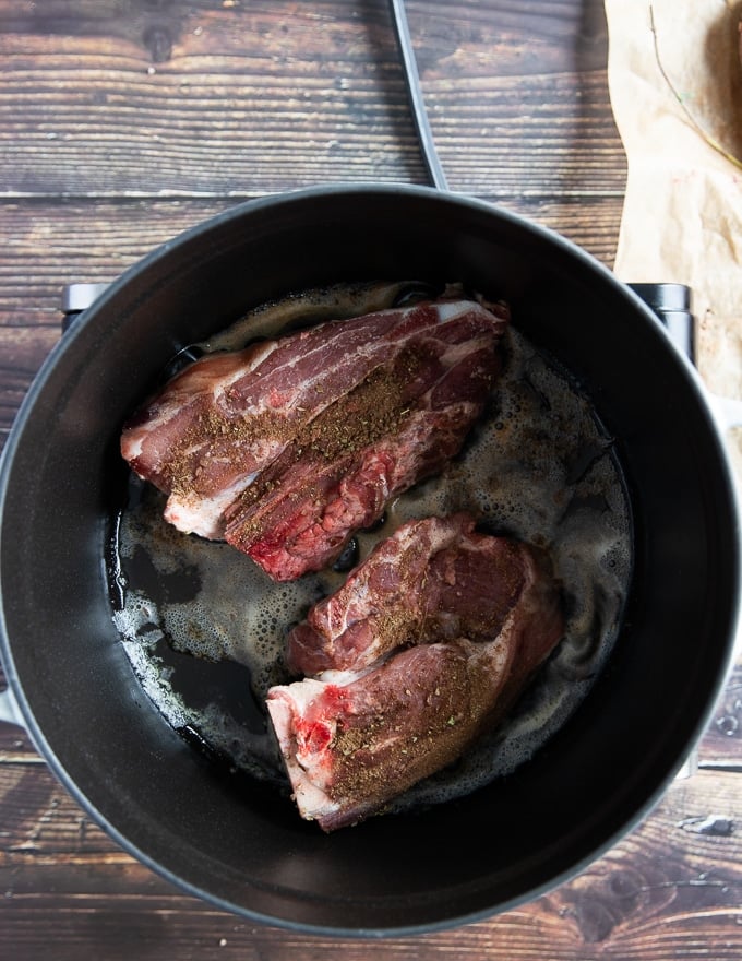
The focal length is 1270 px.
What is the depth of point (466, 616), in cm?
55.1
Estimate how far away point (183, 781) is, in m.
0.557
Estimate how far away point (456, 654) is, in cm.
54.3
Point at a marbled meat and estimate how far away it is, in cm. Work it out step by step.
Pixel: (314, 429)
Edge pixels: (167, 491), (504, 328)
Apparent size = sqrt((504 - 167)^2 + (491 - 328)^2) = 374 px
Physical size ≈ 16.0 cm
Distance from the camera = focal length * physical size / apparent size = 1270 * 16.0 / 374 = 54.3 cm
